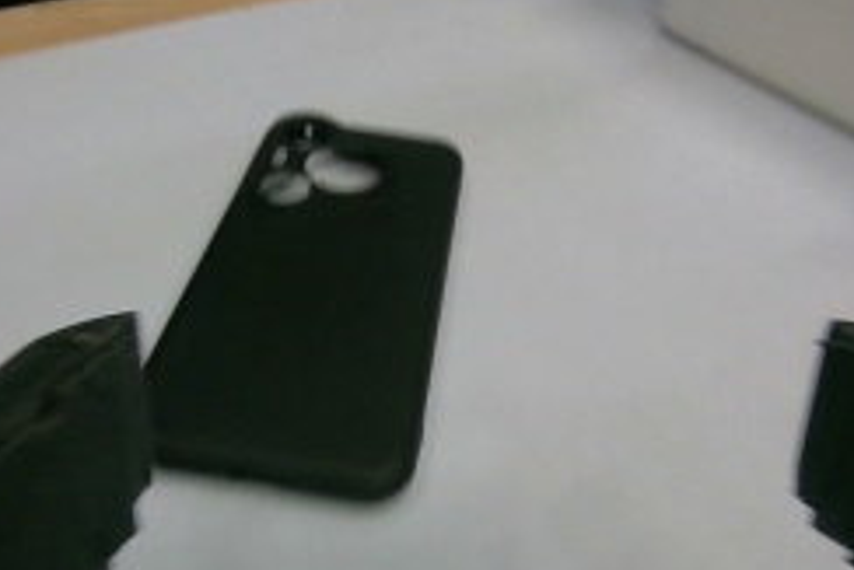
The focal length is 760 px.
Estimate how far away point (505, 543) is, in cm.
18.8
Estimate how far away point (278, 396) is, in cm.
20.3
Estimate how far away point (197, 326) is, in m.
0.219
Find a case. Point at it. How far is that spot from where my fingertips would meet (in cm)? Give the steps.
Where the fingertips would meet: at (470, 380), depth ≈ 11.4 cm
Case: at (313, 319), depth ≈ 22.4 cm
Ahead = object depth − fingertip depth = 22.4 − 11.4 = 11.0 cm
Right of the fingertips ≈ -3.7 cm
Down from the fingertips ≈ -1.0 cm
Total distance = √(ahead² + right² + down²) = √(11.0² + (-3.7)² + (-1.0)²) = 11.6 cm
